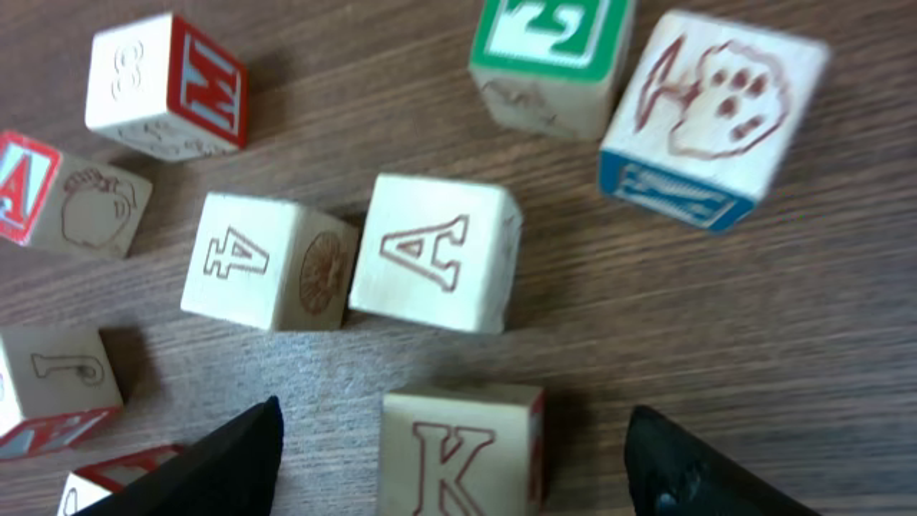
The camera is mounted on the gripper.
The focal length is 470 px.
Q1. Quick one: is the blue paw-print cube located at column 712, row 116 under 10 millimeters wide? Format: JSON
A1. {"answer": false}

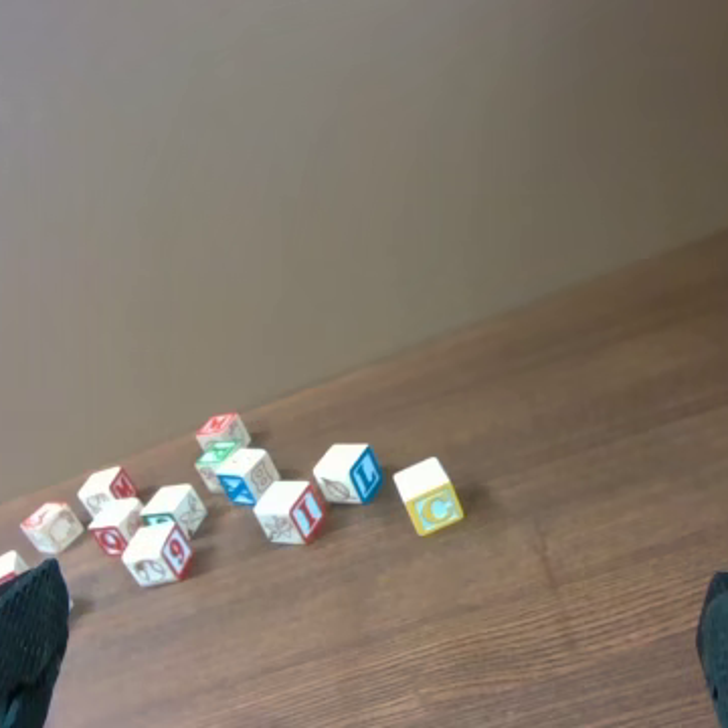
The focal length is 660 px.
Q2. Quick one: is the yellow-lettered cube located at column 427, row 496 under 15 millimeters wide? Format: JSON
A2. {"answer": false}

